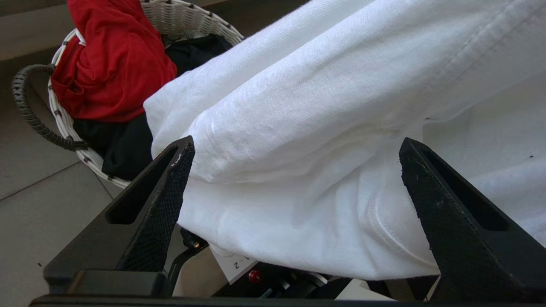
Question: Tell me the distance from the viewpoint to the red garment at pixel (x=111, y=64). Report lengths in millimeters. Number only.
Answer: 415

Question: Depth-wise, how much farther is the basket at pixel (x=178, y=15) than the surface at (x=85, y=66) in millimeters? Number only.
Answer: 131

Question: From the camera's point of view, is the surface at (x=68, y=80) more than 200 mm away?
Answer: Yep.

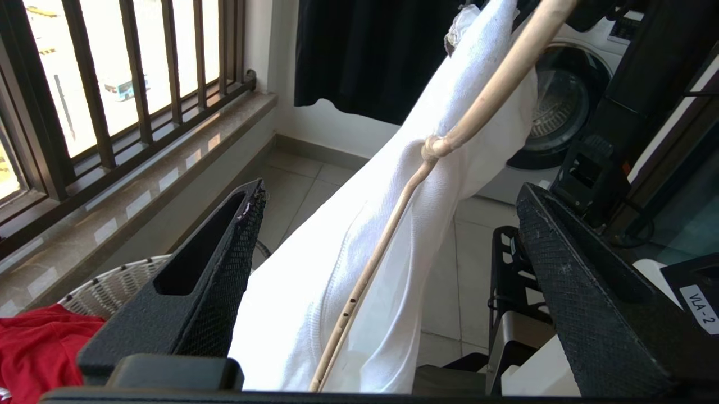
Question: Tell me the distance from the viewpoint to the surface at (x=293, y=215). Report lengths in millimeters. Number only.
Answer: 1334

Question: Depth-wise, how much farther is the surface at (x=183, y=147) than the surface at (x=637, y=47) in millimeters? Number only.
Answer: 639

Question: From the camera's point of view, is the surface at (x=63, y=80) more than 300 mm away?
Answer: Yep.

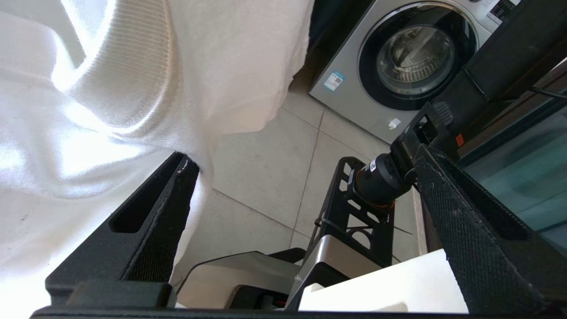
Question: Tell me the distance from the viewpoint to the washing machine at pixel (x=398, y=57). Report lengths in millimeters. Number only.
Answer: 1423

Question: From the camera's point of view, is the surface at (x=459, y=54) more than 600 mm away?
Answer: Yep.

